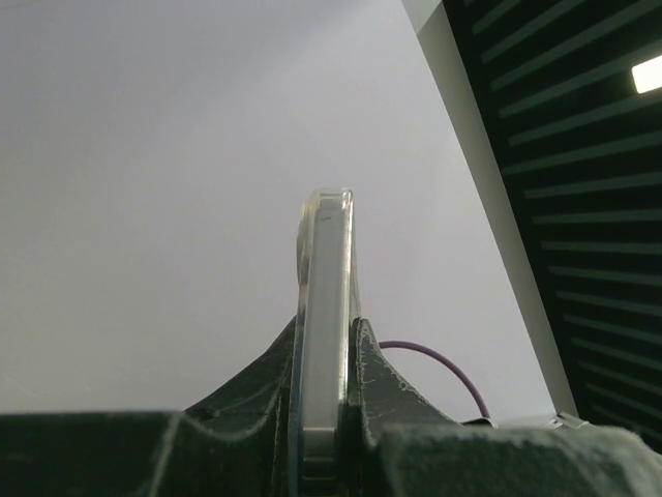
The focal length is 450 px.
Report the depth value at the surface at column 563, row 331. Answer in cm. 278.8 centimeters
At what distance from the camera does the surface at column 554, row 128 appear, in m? 2.447 meters
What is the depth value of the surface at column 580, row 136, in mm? 2354 millimeters
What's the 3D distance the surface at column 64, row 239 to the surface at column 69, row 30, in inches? 12.8 inches
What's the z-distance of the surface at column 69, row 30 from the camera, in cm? 71.2 centimeters
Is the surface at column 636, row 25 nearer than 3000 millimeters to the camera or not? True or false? true
